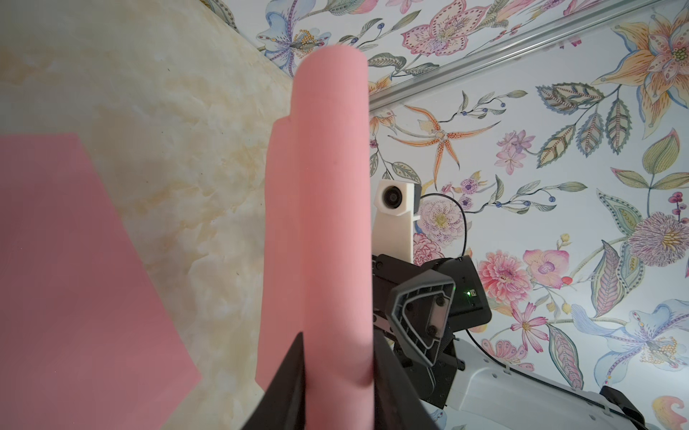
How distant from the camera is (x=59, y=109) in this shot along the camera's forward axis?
0.151 metres

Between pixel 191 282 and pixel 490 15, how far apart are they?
610mm

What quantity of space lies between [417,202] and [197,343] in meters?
0.227

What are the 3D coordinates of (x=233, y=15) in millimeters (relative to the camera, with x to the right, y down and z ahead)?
(-145, -244, 323)

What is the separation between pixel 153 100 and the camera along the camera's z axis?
20.9cm

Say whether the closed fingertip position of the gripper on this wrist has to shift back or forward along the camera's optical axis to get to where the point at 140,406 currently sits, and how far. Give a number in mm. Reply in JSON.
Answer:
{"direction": "forward", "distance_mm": 62}

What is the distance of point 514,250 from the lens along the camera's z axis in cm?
57.5

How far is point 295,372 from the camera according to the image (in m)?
0.072

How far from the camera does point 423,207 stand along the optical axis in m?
0.639

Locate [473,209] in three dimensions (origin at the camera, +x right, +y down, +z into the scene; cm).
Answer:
(32.9, 0.0, 60.0)

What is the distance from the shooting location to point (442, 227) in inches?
24.63

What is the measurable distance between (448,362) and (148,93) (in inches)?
15.27

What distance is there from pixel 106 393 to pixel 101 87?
0.192 m

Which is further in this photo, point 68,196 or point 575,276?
point 575,276

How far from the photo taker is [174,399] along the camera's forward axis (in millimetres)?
177

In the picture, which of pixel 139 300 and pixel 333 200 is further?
pixel 139 300

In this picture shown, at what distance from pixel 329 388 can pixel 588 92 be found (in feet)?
2.474

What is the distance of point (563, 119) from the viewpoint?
53.4cm

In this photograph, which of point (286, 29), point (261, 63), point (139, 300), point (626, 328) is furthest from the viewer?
point (626, 328)

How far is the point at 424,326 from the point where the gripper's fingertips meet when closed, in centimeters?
10.6

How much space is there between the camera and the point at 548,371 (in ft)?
1.847

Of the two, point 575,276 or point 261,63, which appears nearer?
point 261,63

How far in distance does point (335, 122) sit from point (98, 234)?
183mm

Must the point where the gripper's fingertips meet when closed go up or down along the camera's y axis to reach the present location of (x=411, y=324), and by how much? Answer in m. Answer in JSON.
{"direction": "down", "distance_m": 0.031}

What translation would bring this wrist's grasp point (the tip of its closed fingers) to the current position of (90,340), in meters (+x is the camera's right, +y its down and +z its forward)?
(-0.148, 0.022, 0.047)

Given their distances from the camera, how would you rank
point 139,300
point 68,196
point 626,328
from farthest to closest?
point 626,328
point 139,300
point 68,196

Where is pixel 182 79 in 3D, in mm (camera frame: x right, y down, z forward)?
(-160, -123, 243)
